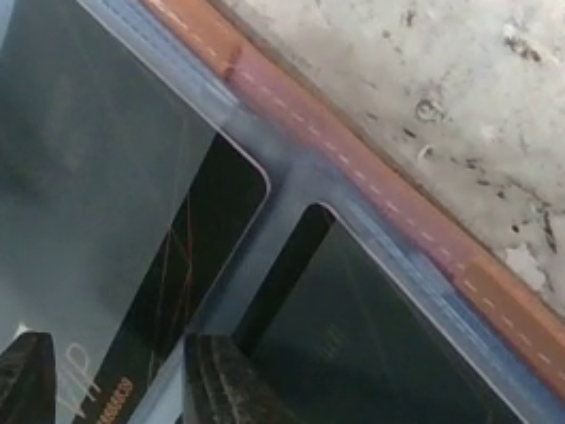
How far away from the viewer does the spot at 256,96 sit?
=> approximately 13.2 cm
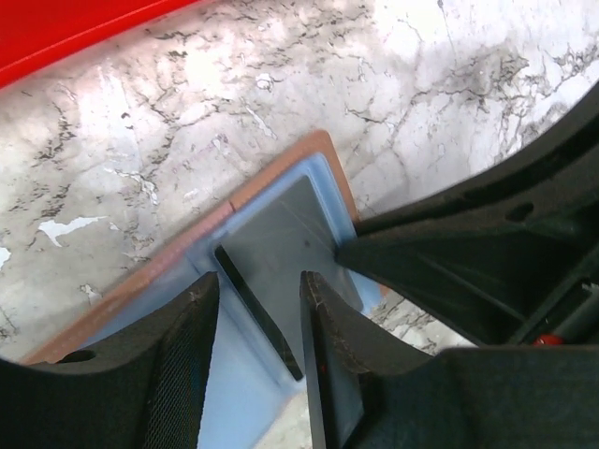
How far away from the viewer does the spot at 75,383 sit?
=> approximately 4.3 cm
